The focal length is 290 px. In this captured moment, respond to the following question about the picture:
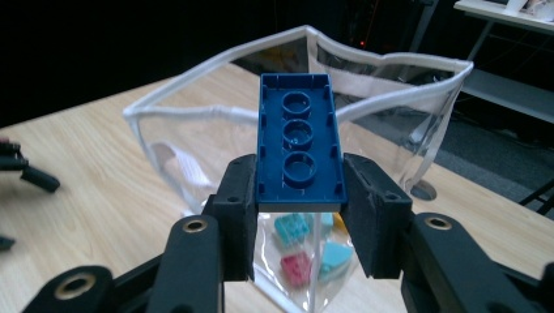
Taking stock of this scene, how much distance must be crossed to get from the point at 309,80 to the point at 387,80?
0.242m

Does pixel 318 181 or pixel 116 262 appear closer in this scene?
pixel 318 181

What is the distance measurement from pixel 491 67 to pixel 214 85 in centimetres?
177.4

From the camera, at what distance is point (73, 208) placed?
0.353 metres

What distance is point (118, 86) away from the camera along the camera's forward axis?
54.82 inches

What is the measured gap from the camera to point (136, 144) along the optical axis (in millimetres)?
456

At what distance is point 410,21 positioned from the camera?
4.695 ft

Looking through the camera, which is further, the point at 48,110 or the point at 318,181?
the point at 48,110

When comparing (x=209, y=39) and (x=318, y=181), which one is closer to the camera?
(x=318, y=181)

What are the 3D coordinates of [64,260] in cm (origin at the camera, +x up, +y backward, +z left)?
(-11.1, -30.2, 22.7)

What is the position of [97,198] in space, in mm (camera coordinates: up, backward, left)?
(-55, -368, 233)

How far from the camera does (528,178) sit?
4.984ft

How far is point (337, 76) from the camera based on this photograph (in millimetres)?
339

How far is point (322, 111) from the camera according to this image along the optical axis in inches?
4.92

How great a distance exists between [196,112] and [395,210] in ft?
0.618

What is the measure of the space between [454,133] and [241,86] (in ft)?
5.491

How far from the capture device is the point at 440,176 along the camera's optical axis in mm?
466

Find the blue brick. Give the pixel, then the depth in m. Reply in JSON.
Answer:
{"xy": [298, 146], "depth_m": 0.103}
